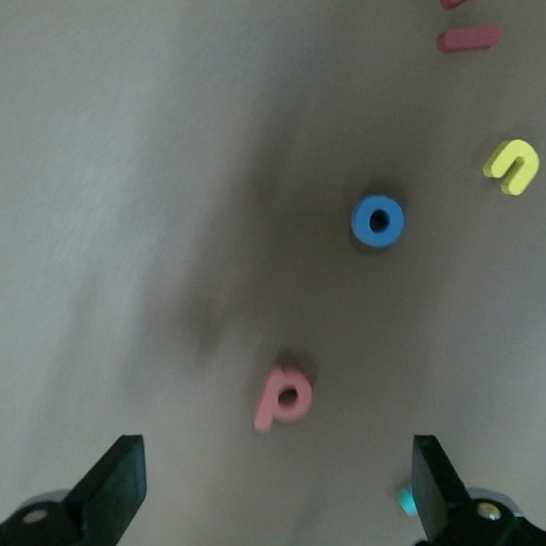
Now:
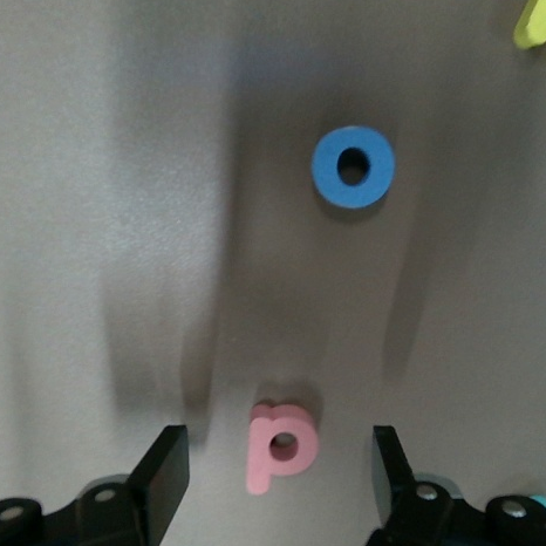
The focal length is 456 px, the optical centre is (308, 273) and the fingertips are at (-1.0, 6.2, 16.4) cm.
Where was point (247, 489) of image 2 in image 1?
[255, 426]
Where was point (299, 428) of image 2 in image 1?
[301, 388]
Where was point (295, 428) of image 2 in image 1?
[299, 385]
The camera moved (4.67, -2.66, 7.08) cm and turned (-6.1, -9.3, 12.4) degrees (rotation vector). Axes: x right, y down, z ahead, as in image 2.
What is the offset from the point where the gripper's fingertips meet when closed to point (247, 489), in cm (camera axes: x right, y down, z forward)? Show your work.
Match in image 1: (255, 426)
Lens distortion: small
Without the rotation = (255, 426) rotated by (6.1, 9.3, -12.4) degrees = (357, 374)
Shift in y = 374 - 489 = -115 px
Pixels from centre = 374 - 273 = 101 px
Depth = (focal length * move down - pixels from centre * move ahead) / shift = (456 * (-2.66) - 101 * 7.08) / (-115) = (-1212.96 - 715.08) / (-115) = -1928.04 / (-115) = 16.8 cm
Right of the camera = (x - centre x) * depth / focal length = (247 - 308) * 16.8 / 456 = -2.2 cm
Down from the camera = (y - centre y) * depth / focal length = (489 - 273) * 16.8 / 456 = 8.0 cm
Offset = (right, down, depth) - fingertips = (-2.2, 8.0, 16.8) - (-1.0, 6.2, 16.4) = (-1.2, 1.8, 0.4) cm
Between the fingers? maybe
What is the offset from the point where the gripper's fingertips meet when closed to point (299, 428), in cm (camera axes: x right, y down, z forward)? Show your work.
Match in image 1: (301, 388)
Lens distortion: small
Without the rotation = (301, 388) rotated by (6.1, 9.3, -12.4) degrees = (394, 330)
Shift in y = 330 - 428 = -98 px
Pixels from centre = 330 - 273 = 57 px
Depth = (focal length * move down - pixels from centre * move ahead) / shift = (456 * (-2.66) - 57 * 7.08) / (-98) = (-1212.96 - 403.56) / (-98) = -1616.52 / (-98) = 16.5 cm
Right of the camera = (x - centre x) * depth / focal length = (299 - 308) * 16.5 / 456 = -0.3 cm
Down from the camera = (y - centre y) * depth / focal length = (428 - 273) * 16.5 / 456 = 5.6 cm
Offset = (right, down, depth) - fingertips = (-0.3, 5.6, 16.5) - (-1.0, 6.2, 16.4) = (0.7, -0.6, 0.1) cm
Between the fingers? yes
